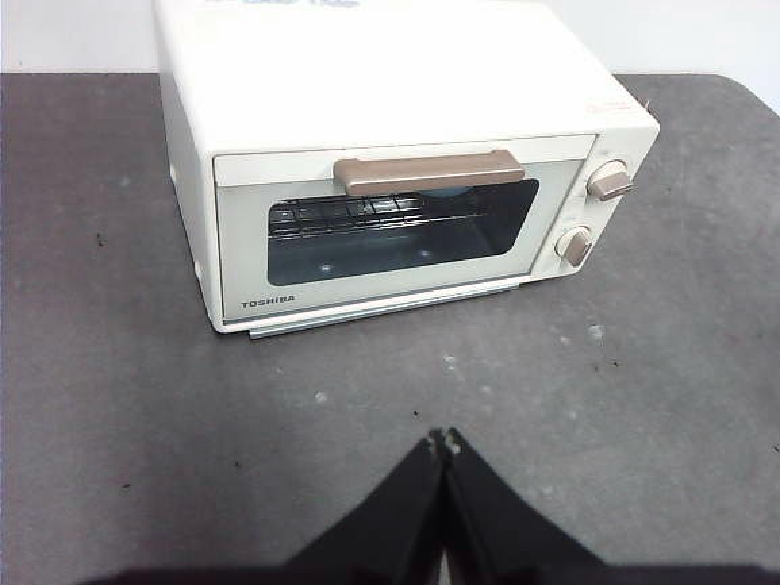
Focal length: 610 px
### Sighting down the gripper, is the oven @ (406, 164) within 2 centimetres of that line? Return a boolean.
False

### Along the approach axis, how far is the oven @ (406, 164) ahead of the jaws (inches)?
12.7 inches.

